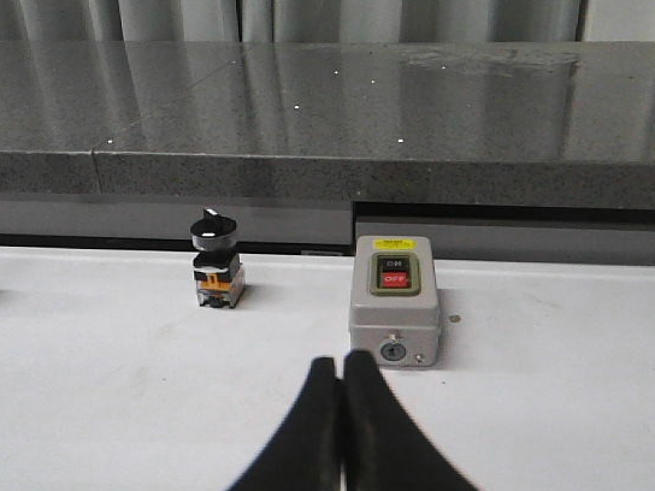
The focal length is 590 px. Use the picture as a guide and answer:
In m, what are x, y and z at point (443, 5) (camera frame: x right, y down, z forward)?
(0.213, -0.440, 1.083)

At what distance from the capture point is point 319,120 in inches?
23.27

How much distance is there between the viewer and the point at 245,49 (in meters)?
0.98

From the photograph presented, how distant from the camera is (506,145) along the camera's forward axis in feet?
1.68

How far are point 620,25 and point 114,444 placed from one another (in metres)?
1.02

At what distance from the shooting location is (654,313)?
44.6cm

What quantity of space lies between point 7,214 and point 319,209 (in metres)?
0.29

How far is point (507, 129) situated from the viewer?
55.2 cm

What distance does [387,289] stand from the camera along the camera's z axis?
1.271 ft

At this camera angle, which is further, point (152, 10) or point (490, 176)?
point (152, 10)

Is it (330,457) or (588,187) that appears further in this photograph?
(588,187)

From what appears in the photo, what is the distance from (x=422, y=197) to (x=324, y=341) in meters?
0.15

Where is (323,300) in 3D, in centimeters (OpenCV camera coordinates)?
(-0.3, 4.4, 47.5)

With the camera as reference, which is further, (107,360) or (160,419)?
(107,360)

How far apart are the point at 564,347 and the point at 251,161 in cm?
28.1

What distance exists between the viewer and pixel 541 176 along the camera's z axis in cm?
47.0

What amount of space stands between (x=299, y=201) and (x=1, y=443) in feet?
0.92

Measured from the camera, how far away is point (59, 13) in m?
1.13

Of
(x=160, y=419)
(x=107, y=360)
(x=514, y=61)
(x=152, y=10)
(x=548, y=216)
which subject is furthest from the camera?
(x=152, y=10)

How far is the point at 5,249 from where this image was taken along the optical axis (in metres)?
0.56

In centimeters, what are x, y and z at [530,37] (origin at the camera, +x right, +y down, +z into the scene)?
(36.5, -37.4, 106.4)

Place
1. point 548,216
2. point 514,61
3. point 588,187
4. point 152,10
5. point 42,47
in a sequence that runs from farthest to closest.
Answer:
point 152,10 > point 42,47 > point 514,61 > point 548,216 > point 588,187

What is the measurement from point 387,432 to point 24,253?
1.815ft
